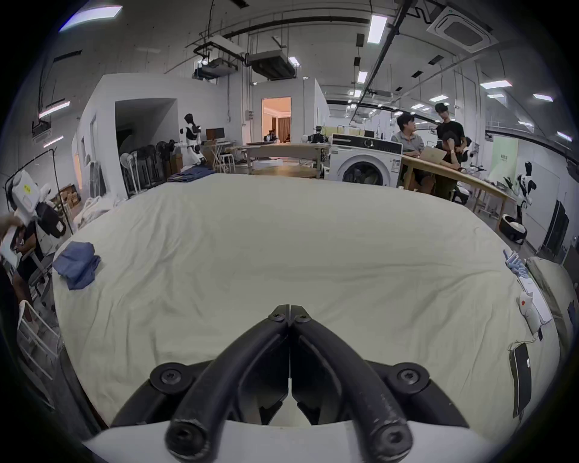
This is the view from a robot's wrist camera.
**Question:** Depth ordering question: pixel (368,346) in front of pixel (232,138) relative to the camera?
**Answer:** Yes

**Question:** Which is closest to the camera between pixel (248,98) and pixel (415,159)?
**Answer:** Pixel (415,159)

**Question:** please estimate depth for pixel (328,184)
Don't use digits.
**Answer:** Eighty-four centimetres

